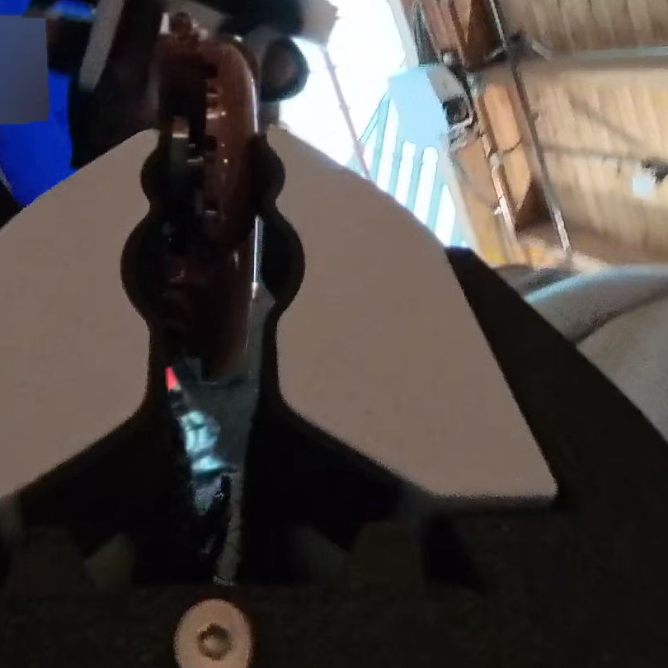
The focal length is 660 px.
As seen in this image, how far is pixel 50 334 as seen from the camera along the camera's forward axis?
79 millimetres

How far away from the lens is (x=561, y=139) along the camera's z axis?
4404mm

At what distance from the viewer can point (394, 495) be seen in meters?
0.072

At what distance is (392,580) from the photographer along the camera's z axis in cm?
6.4

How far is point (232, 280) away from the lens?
12.4 cm

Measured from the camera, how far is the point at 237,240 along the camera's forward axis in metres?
0.121

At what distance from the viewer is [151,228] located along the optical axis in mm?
96

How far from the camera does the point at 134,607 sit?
0.185 feet

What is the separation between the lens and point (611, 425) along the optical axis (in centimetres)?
8.0
